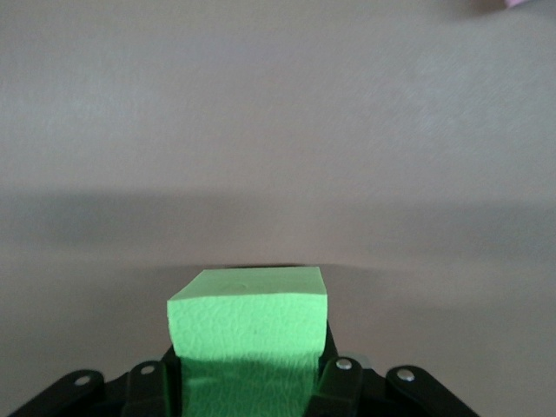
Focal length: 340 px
Euclidean the spot at (489, 80)–the green block at (249, 320): 0.173 m
the green block at (249, 320) observed depth: 0.118 m
camera depth of the spot at (7, 201): 0.188 m
the spot at (191, 157) depth: 0.185 m
more distant of the spot at (175, 380) / the spot at (60, 321): The spot at (60, 321)
the spot at (489, 80) observed depth: 0.177 m
range to the spot at (68, 120): 0.181 m
Euclidean distance the spot at (68, 120) to the spot at (175, 380): 0.149 m
